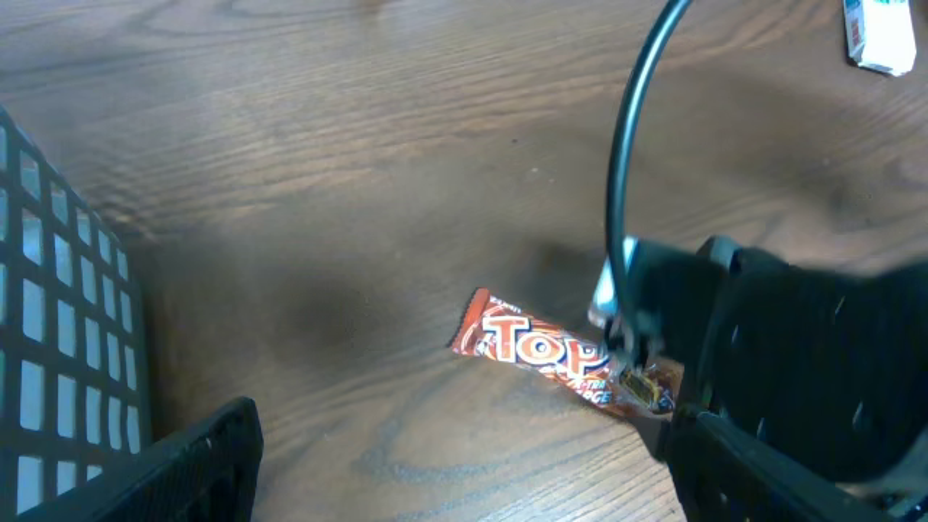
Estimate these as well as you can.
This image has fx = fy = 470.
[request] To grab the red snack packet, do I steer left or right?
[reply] It's right for the red snack packet.
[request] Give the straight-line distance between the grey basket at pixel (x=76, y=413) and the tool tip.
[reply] It's 20.2 cm.
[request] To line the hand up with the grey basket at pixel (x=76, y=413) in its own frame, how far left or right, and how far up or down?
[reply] Shift 16.9 cm left and 7.6 cm down.
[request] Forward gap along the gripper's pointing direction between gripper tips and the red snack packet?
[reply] Around 22.1 cm to go.
